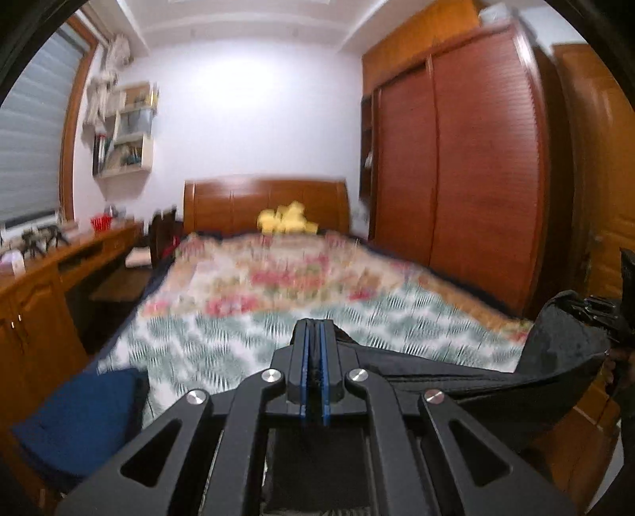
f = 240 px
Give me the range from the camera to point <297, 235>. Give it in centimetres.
188.3 centimetres
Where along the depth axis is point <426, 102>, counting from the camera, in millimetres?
1167 millimetres
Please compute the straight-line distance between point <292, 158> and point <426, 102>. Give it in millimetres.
1282 millimetres
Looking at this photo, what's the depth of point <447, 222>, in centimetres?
120.0 centimetres
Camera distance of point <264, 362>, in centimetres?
57.1 centimetres
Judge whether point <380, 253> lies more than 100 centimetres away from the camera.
yes
